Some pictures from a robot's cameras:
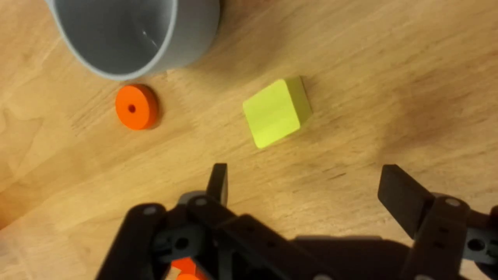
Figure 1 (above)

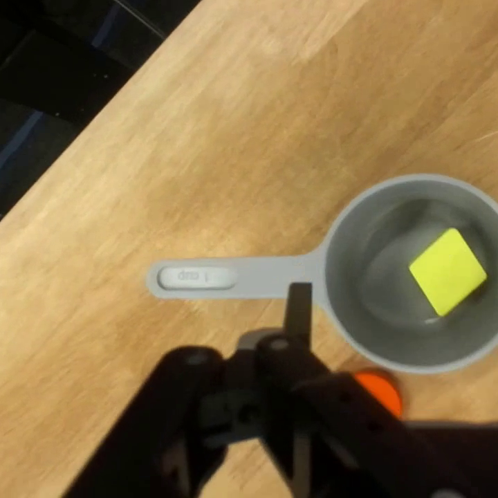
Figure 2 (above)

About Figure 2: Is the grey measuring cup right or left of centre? Right.
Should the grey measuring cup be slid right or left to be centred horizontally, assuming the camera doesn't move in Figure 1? Right.
